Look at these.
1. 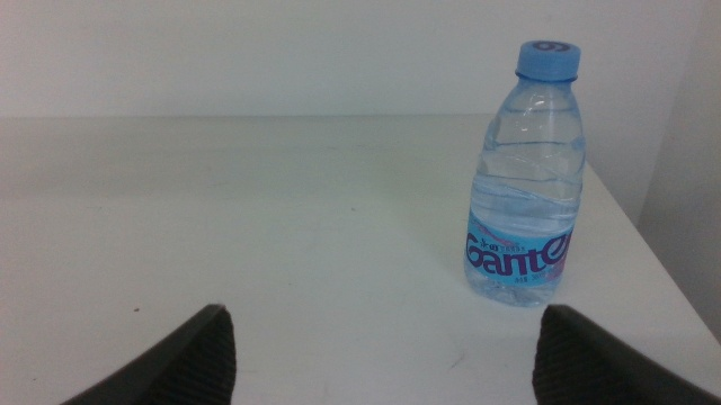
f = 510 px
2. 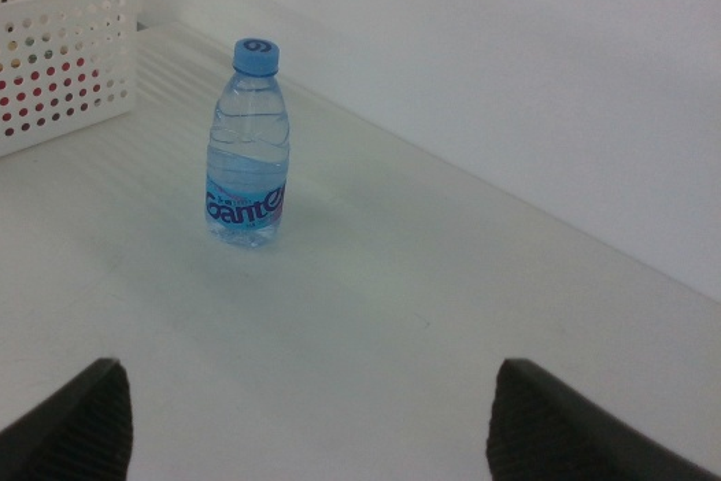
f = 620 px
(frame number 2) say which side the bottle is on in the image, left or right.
left
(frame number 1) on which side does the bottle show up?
right
